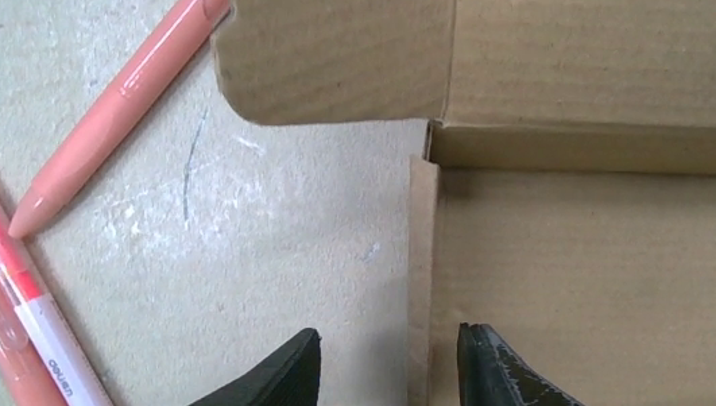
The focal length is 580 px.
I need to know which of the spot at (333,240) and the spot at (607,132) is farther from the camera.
The spot at (333,240)
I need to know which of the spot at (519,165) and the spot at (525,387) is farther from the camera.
The spot at (519,165)
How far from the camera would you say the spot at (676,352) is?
0.166 m
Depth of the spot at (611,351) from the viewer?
0.168 m
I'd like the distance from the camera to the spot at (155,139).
0.179 m
